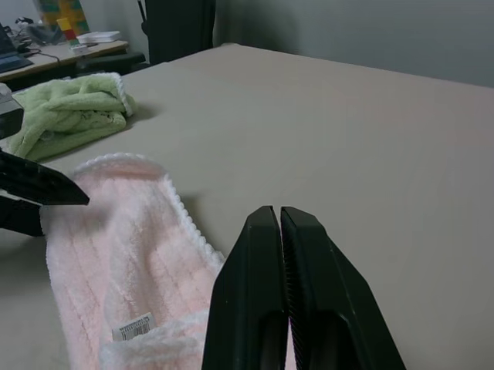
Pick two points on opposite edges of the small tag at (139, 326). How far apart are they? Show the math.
Real size ≈ 2.4 cm
Edge pixels: (114, 338), (154, 319)
Apparent size = √((154 − 114)² + (338 − 319)²) = 44 px
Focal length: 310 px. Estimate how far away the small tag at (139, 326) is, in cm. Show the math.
Distance from the camera = focal length × real size ÷ apparent size = 310 × 2.4 ÷ 44 = 16.9 cm
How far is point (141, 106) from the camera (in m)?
0.56
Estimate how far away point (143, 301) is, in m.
0.19
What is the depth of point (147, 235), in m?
0.23
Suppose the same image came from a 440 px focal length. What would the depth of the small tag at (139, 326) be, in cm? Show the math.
Distance from the camera = focal length × real size ÷ apparent size = 440 × 2.4 ÷ 44 = 24.0 cm
